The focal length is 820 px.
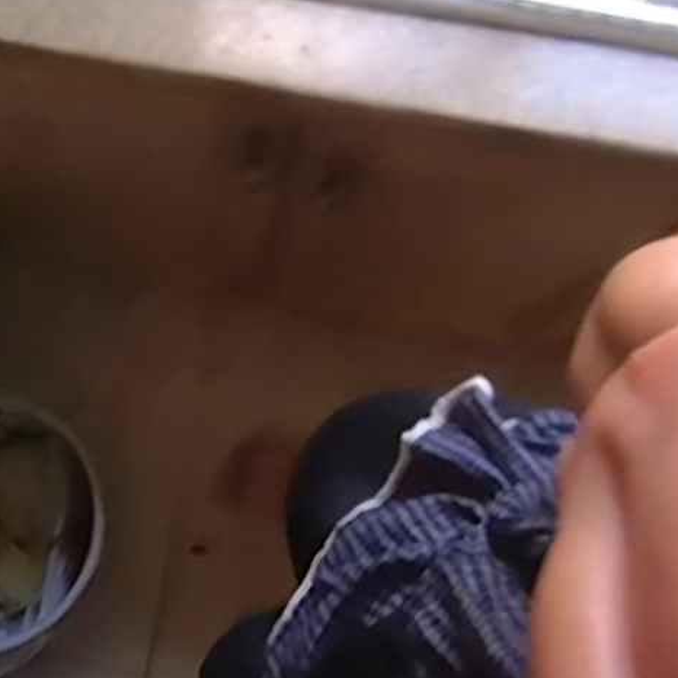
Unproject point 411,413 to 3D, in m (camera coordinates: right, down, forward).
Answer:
(0.049, 0.050, 0.637)

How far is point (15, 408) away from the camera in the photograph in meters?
1.039

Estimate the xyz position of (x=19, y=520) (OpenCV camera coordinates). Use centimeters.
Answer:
(-43.0, 23.5, 109.8)

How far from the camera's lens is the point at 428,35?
60.6cm

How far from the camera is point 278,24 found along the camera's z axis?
1.936 feet

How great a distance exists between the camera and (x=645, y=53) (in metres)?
0.622

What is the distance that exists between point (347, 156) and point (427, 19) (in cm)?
13.4

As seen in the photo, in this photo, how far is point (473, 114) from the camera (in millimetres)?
598

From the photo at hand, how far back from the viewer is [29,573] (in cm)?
110.7

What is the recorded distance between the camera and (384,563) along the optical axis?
41.9cm

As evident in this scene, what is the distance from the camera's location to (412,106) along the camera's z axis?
0.597m

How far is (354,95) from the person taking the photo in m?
0.594

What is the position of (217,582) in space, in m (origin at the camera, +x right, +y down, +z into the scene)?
(-0.196, 0.362, 1.325)
